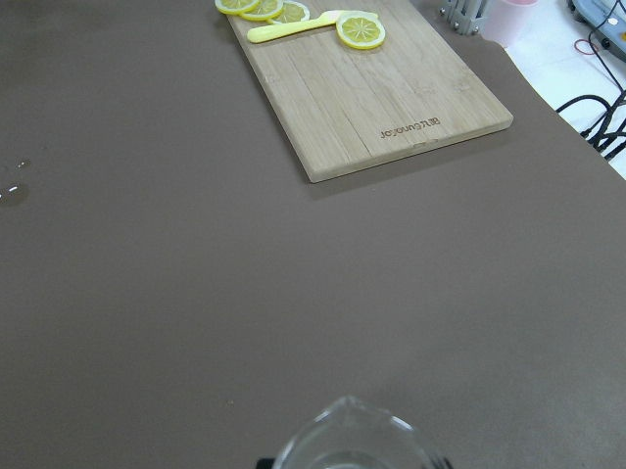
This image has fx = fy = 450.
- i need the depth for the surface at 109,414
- 321 mm
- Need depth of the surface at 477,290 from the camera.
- 391 mm
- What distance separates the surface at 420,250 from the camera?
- 411 mm
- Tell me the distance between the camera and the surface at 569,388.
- 349 mm
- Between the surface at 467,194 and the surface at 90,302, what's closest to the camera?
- the surface at 90,302
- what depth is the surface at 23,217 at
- 407 mm
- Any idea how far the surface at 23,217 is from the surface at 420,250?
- 360 mm
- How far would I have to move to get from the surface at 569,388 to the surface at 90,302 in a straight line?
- 384 mm
